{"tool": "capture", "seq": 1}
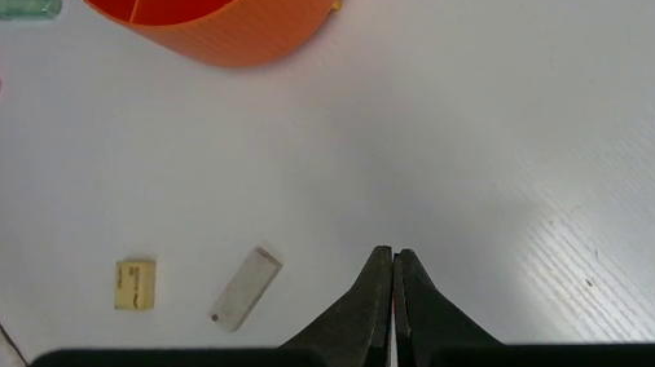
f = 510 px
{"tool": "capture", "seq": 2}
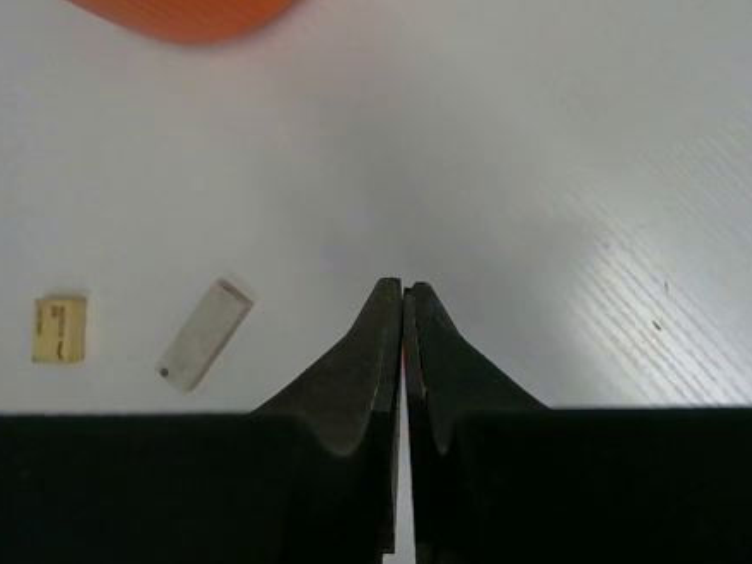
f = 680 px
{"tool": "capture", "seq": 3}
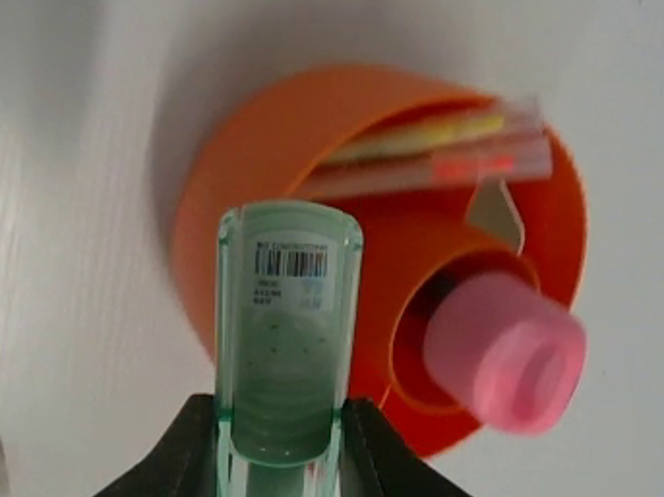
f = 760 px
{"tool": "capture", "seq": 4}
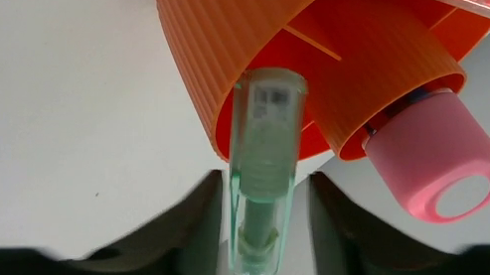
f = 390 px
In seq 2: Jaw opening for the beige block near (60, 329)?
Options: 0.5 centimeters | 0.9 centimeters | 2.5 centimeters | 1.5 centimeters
2.5 centimeters
